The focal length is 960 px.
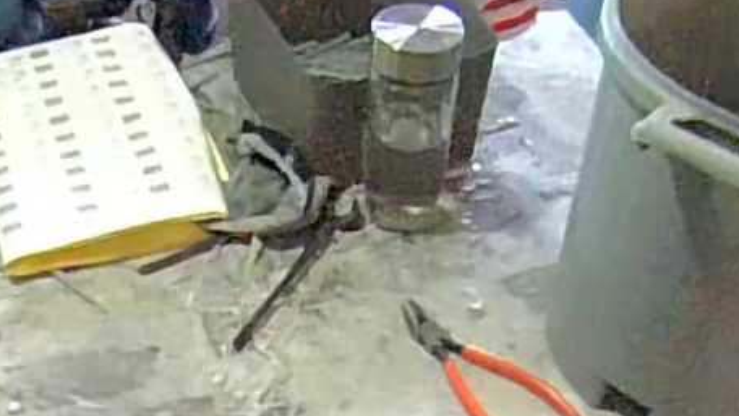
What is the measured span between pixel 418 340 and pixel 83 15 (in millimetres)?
538

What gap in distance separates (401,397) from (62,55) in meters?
0.486

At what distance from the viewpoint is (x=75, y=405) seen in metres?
0.656

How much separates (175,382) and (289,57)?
0.413 m

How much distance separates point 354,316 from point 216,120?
301mm

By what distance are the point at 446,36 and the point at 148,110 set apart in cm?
29.6

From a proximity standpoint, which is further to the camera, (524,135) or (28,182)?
(524,135)

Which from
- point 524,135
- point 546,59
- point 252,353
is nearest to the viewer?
point 252,353

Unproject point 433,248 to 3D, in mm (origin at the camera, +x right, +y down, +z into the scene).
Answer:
(53, 34, 801)

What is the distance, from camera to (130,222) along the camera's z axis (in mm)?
777

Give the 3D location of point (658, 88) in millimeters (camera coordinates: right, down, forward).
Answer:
(151, -63, 517)

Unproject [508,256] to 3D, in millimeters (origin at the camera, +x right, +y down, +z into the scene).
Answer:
(114, 40, 802)

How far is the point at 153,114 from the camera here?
34.10 inches

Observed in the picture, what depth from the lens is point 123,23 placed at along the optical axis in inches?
38.24

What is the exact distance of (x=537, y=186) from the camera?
89.0 cm

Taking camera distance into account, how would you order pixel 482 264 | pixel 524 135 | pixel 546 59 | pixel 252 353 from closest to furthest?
pixel 252 353
pixel 482 264
pixel 524 135
pixel 546 59

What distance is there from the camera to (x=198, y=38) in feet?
3.344

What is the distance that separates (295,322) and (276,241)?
0.086 meters

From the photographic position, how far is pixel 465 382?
2.276 ft

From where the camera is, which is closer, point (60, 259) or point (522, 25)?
point (60, 259)

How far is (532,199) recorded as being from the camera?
872 mm

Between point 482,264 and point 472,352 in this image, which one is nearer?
point 472,352

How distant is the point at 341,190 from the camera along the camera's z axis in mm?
829
